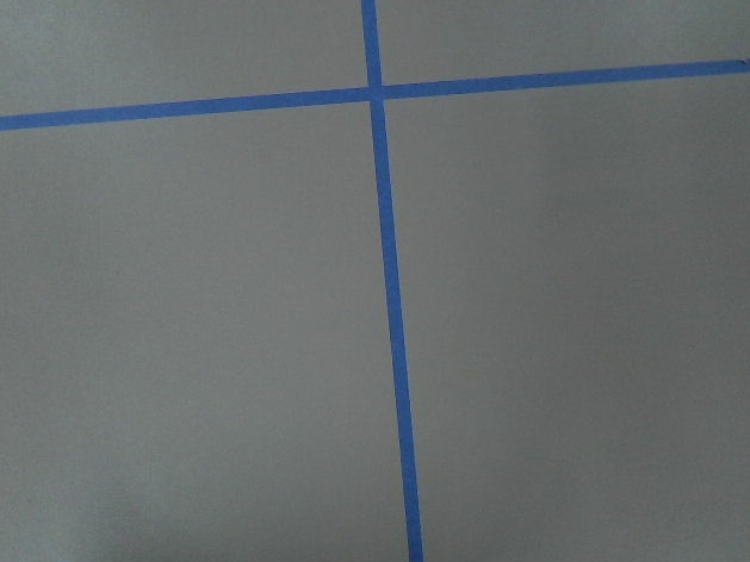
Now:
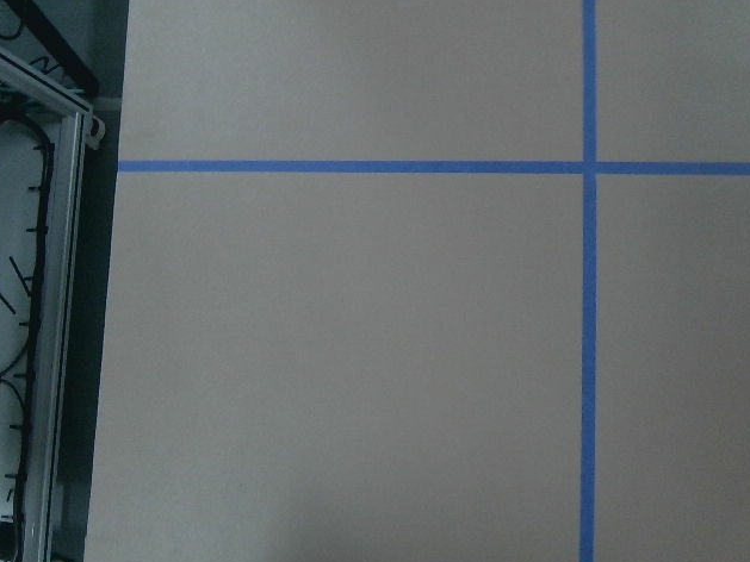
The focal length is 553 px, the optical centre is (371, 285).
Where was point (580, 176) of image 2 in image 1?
[366, 104]
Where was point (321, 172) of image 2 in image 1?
[76, 124]
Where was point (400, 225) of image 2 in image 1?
[177, 177]
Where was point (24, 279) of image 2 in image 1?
out of view
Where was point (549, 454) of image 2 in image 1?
[368, 402]
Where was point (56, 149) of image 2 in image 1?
out of view
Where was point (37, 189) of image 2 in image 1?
out of view
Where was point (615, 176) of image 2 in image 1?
[404, 101]
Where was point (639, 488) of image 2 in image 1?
[460, 422]
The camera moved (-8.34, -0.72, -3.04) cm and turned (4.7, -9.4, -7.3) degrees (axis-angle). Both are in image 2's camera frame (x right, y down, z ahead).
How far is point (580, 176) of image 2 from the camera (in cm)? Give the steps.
Match in image 1: (366, 104)
Lens distortion: small
Corrected for the turn = (366, 104) rotated by (-4.7, 9.4, 7.3) degrees = (476, 157)
Parallax in x = 476 - 580 = -104 px
Pixels from centre = 476 - 371 = 105 px
Depth = (focal length · move right - pixels from centre · move ahead) / parallax = (553 · (-8.34) - 105 · (-3.04)) / (-104) = (-4612.02 - (-319.2)) / (-104) = -4292.82 / (-104) = 41.3 cm
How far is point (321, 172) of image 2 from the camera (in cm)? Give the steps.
Match in image 1: (76, 124)
Lens distortion: small
Corrected for the turn = (76, 124) rotated by (-4.7, 9.4, 7.3) degrees = (206, 154)
Parallax in x = 206 - 321 = -115 px
Pixels from centre = 206 - 371 = -165 px
Depth = (focal length · move right - pixels from centre · move ahead) / parallax = (553 · (-8.34) - (-165) · (-3.04)) / (-115) = (-4612.02 - 501.6) / (-115) = -5113.62 / (-115) = 44.5 cm
